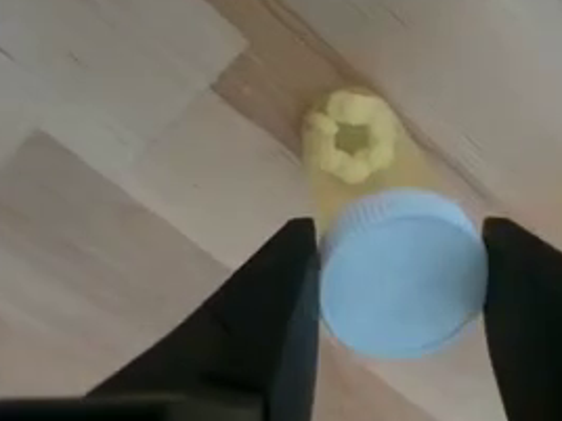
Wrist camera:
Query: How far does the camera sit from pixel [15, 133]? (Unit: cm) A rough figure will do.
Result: 15 cm.
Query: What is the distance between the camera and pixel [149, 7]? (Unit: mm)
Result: 137 mm.
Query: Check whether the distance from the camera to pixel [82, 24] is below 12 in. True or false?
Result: True.
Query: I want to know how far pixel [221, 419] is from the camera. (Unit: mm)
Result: 50 mm.
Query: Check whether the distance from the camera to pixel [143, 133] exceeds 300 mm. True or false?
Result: False.
